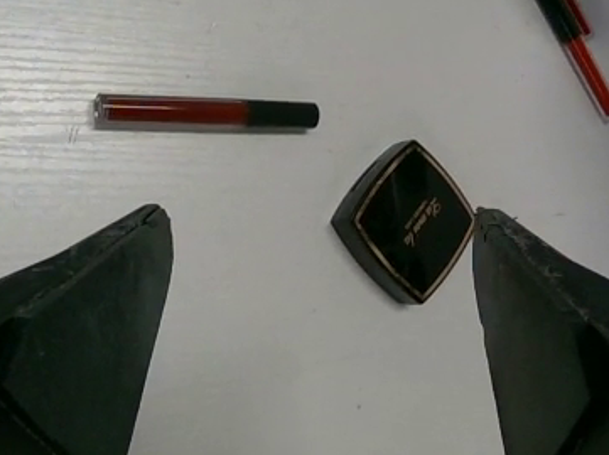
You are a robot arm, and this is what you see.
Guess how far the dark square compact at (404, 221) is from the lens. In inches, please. 13.2 in.
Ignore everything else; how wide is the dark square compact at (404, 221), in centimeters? 6.9 cm.
